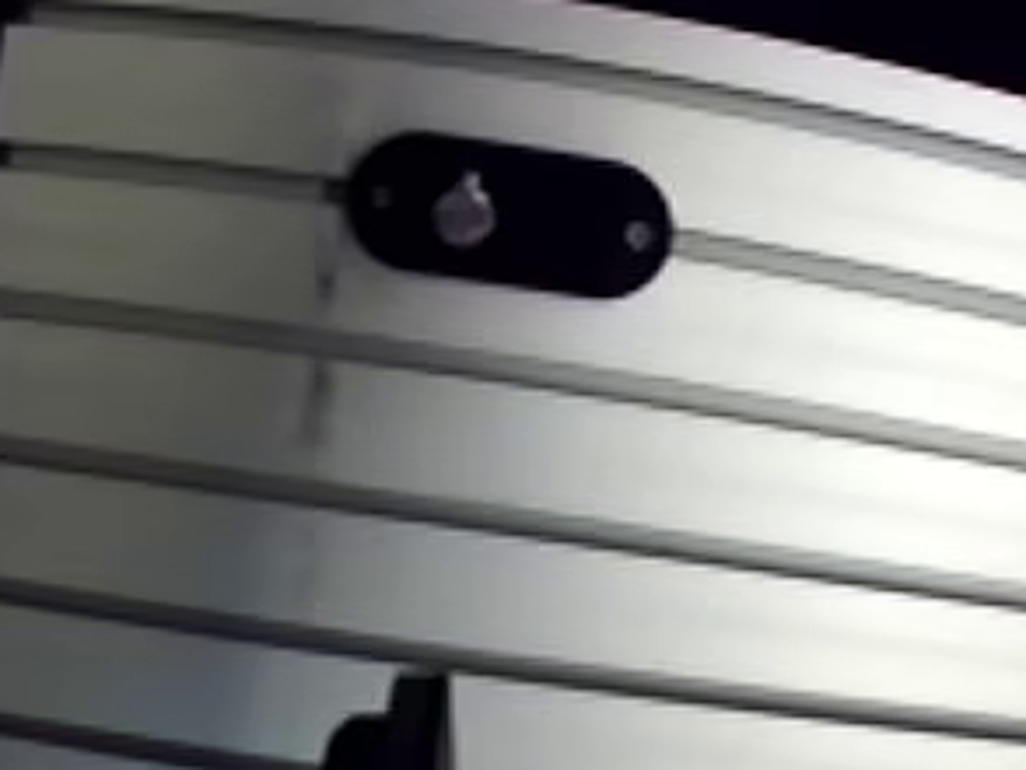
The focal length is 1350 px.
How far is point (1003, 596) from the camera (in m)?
0.471
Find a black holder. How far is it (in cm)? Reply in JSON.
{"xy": [597, 232], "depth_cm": 41.9}
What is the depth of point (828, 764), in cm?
47.4
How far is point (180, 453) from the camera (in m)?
0.439
